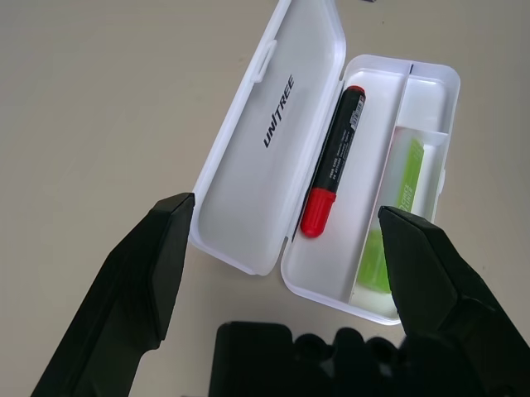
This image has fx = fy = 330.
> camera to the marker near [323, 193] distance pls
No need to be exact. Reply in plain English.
From the viewpoint of this photo, the marker near [323, 193] is 23 centimetres away.
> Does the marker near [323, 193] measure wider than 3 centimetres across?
No
